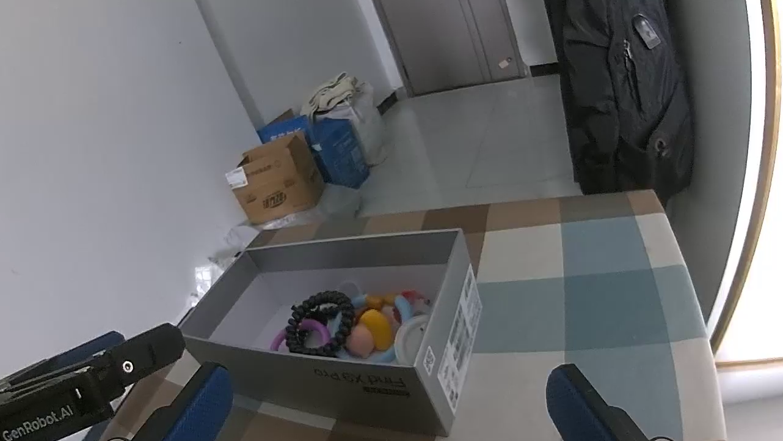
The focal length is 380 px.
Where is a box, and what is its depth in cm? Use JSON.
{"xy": [277, 180], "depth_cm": 116.2}
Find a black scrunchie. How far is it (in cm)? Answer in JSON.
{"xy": [335, 301], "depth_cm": 24.9}
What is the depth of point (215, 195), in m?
1.187
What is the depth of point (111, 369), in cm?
11.5
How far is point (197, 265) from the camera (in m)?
1.116
